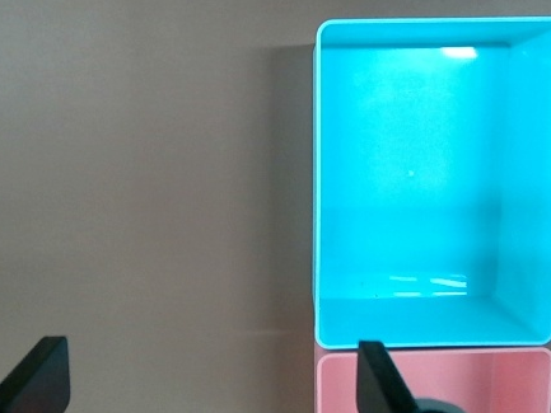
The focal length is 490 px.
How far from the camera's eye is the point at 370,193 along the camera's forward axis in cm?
57.4

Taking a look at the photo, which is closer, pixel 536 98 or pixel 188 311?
pixel 536 98

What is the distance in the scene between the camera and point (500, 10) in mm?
538

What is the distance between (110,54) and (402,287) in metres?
0.431

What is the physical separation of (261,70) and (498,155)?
0.286 m

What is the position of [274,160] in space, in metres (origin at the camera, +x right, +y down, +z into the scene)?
(-0.002, -0.053, 0.560)

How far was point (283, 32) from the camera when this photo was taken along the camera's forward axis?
0.531 m

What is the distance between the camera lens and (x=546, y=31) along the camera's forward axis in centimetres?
47.4

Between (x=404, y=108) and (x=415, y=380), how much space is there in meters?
0.328

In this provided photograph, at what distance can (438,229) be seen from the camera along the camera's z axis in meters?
0.585

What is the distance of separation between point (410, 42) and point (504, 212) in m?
0.223

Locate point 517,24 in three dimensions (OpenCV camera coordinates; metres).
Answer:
(0.225, -0.170, 0.456)

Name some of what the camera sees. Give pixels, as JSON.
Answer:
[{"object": "blue bin", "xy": [321, 184]}]

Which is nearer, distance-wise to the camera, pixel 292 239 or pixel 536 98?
pixel 536 98

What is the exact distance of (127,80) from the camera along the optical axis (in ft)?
1.751

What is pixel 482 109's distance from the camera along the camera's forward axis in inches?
22.00

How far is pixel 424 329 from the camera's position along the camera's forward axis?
523mm

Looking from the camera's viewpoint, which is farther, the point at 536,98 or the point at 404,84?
the point at 404,84
